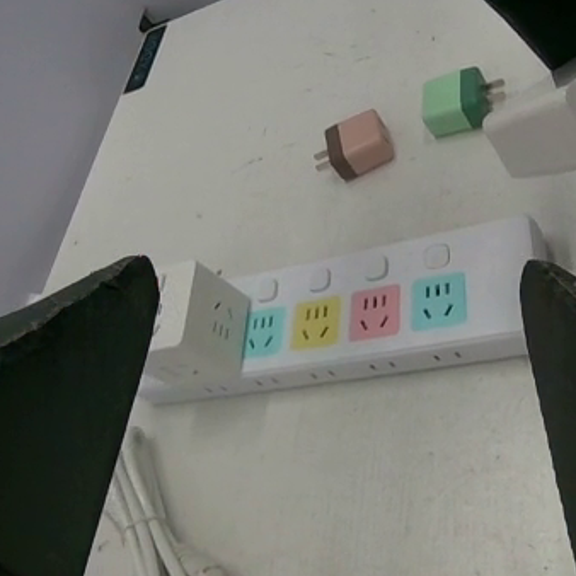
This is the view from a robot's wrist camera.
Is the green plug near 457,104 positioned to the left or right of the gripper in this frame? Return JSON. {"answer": "right"}
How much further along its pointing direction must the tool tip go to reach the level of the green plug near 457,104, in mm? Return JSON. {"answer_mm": 277}
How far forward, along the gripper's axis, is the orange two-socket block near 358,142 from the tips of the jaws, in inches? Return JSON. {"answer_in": 10.8}
